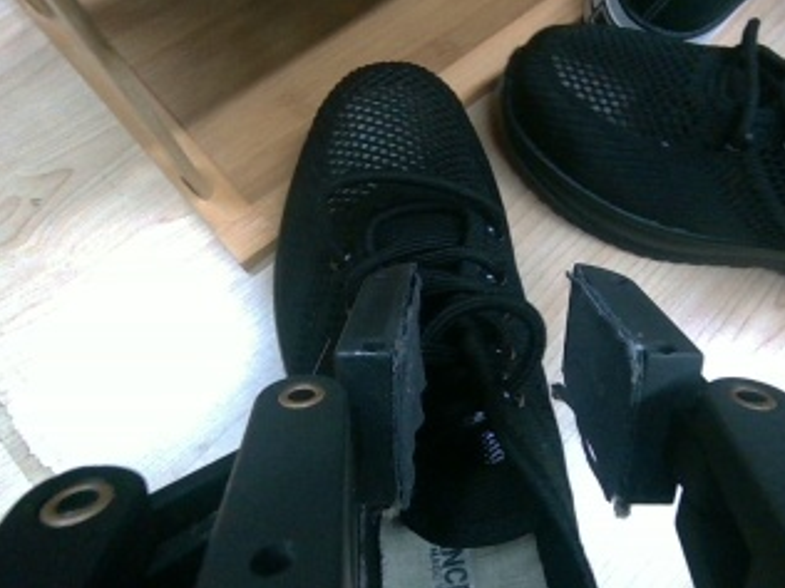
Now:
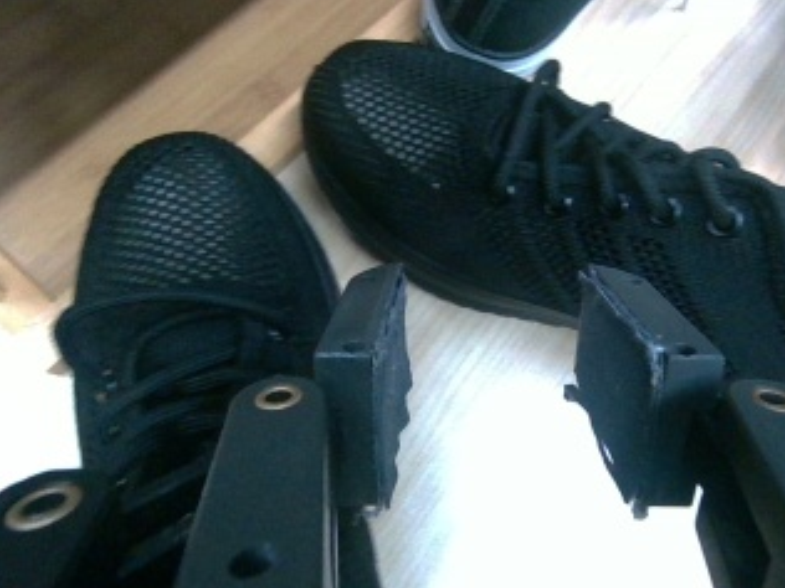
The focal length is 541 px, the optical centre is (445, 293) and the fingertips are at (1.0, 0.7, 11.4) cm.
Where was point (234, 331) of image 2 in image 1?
[458, 222]
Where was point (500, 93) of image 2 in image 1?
[707, 56]
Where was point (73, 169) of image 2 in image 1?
[272, 97]
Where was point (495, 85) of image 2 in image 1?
[698, 51]
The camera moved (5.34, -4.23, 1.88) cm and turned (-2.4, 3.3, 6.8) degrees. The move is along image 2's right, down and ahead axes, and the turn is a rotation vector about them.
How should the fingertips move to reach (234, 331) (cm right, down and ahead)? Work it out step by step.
Match in image 1: (458, 222)
Lens distortion: small
Corrected for the turn = (458, 222) rotated by (2.4, -3.3, -6.8) degrees = (417, 200)
Parallax in x = 417 - 234 = 183 px
Pixels from centre = 417 - 445 = -28 px
Depth = (focal length * move right - pixels from centre * move ahead) / parallax = (541 * 5.34 - (-28) * 1.88) / 183 = (2888.94 - (-52.64)) / 183 = 2941.58 / 183 = 16.1 cm
Right of the camera = (x - centre x) * depth / focal length = (234 - 445) * 16.1 / 541 = -6.3 cm
Down from the camera = (y - centre y) * depth / focal length = (331 - 293) * 16.1 / 541 = 1.1 cm
Offset = (right, down, depth) - fingertips = (-6.3, 1.1, 16.1) - (1.0, 0.7, 11.4) = (-7.3, 0.4, 4.7) cm
If I closed now, would that point be between the fingertips? no
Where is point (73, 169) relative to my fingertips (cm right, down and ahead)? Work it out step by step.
Match in image 1: (272, 97)
Lens distortion: small
Corrected for the turn = (272, 97) rotated by (2.4, -3.3, -6.8) degrees = (210, 91)
Parallax in x = 210 - 73 = 137 px
Pixels from centre = 210 - 445 = -235 px
Depth = (focal length * move right - pixels from centre * move ahead) / parallax = (541 * 5.34 - (-235) * 1.88) / 137 = (2888.94 - (-441.8)) / 137 = 3330.74 / 137 = 24.3 cm
Right of the camera ≈ -16.9 cm
Down from the camera ≈ -5.6 cm
Offset = (right, down, depth) - fingertips = (-16.9, -5.6, 24.3) - (1.0, 0.7, 11.4) = (-17.9, -6.3, 12.9) cm
If I closed now, would that point be between the fingertips? no
